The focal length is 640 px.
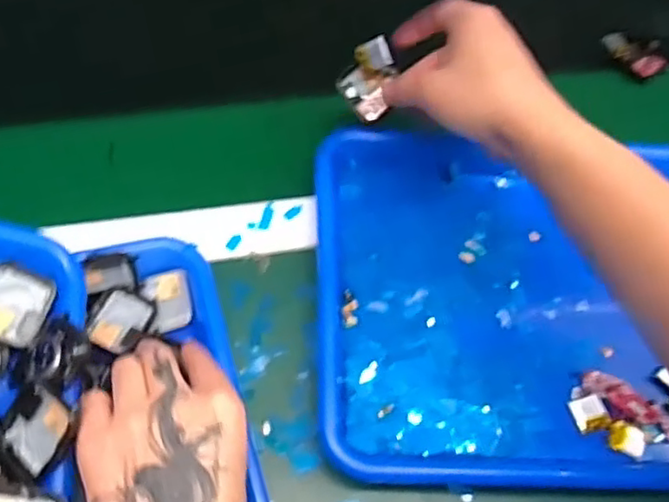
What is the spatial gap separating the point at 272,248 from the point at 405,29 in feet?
0.595

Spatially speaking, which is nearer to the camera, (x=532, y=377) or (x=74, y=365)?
(x=74, y=365)

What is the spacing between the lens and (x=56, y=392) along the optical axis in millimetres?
306

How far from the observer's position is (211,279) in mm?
402

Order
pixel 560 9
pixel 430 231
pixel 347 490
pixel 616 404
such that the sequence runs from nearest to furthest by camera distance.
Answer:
1. pixel 347 490
2. pixel 616 404
3. pixel 430 231
4. pixel 560 9

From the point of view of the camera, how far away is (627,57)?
0.589 metres

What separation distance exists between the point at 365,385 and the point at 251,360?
75 millimetres

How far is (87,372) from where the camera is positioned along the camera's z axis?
0.363 meters

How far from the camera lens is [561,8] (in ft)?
2.683

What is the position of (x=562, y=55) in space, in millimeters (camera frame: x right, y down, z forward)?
(278, -238, 838)

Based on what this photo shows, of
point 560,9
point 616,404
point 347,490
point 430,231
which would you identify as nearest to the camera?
point 347,490

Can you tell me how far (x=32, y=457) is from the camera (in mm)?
302

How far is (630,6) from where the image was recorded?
1366 millimetres

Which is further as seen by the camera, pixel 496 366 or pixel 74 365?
pixel 496 366

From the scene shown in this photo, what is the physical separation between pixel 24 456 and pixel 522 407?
298 millimetres

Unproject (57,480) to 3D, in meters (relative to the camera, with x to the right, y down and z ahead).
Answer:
(-0.135, 0.112, 0.295)

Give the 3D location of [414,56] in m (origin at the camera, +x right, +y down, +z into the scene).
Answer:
(0.055, -0.135, 0.467)

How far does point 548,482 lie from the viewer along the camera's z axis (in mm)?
395

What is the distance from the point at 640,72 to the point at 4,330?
1.768 feet

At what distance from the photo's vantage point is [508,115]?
1.229ft

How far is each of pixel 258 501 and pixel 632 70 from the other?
0.481m

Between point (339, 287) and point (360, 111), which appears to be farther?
point (360, 111)

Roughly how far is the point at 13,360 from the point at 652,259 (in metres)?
0.341
